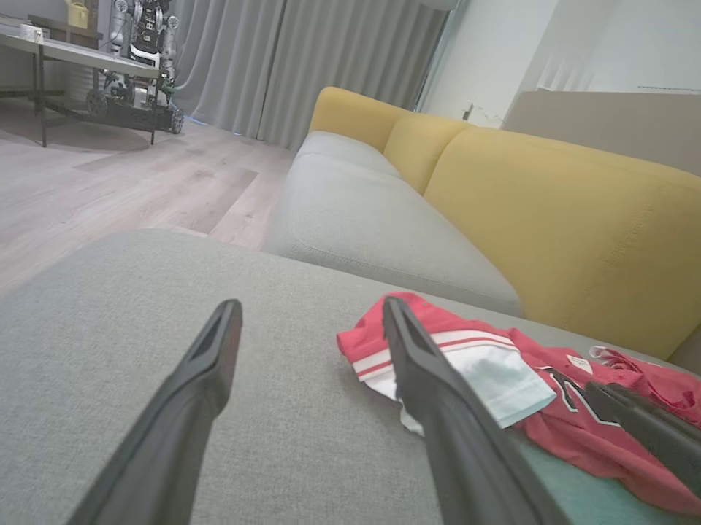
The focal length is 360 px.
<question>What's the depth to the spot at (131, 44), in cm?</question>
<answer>202.2</answer>
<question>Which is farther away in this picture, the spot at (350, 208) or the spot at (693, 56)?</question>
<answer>spot at (693, 56)</answer>
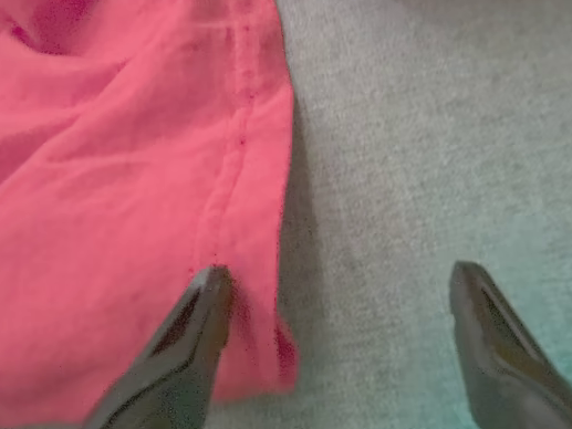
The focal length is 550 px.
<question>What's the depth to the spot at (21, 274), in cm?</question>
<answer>12.6</answer>
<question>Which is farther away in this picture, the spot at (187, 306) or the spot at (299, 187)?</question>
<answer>spot at (299, 187)</answer>
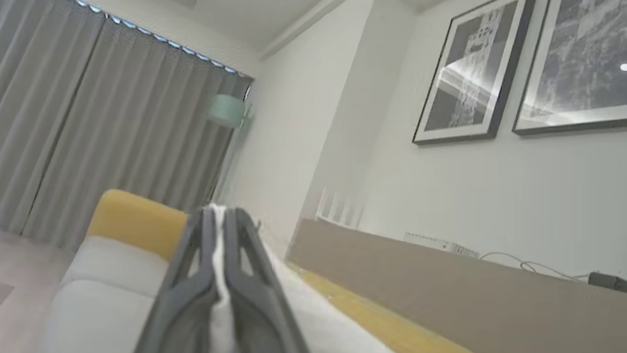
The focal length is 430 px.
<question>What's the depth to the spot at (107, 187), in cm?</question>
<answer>305.7</answer>
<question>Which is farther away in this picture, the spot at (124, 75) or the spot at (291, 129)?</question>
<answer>spot at (124, 75)</answer>
